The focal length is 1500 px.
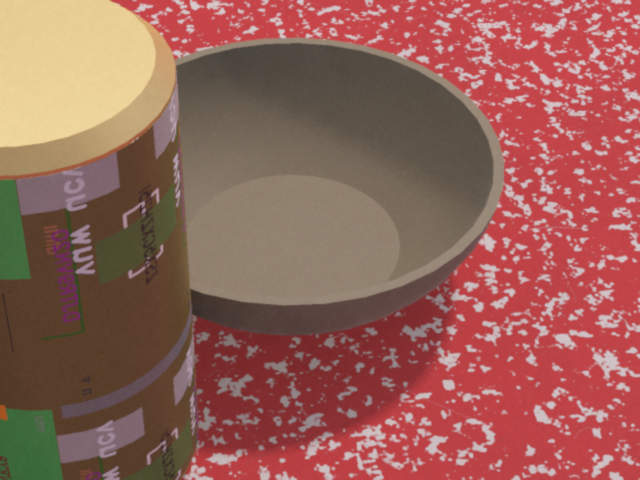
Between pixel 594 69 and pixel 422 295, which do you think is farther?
pixel 594 69

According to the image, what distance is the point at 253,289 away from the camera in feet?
1.424

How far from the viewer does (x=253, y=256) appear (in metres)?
0.444

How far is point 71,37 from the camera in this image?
1.052ft

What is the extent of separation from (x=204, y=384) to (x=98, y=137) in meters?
0.129

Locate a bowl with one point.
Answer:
[326,183]

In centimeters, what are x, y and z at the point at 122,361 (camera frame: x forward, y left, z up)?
(33.6, 4.4, -2.7)

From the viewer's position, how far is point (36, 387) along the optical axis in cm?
33.2

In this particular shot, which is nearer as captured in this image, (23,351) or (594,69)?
(23,351)

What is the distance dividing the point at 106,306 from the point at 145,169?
0.109 ft

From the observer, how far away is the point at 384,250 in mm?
447

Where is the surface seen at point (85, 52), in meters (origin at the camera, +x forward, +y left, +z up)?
(0.316, 0.049, 0.039)

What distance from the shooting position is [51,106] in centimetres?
30.2

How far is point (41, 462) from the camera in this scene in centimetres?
34.9

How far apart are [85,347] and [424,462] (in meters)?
0.107

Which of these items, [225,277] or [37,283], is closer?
[37,283]

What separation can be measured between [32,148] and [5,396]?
0.069 m

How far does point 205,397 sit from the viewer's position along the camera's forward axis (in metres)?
0.408
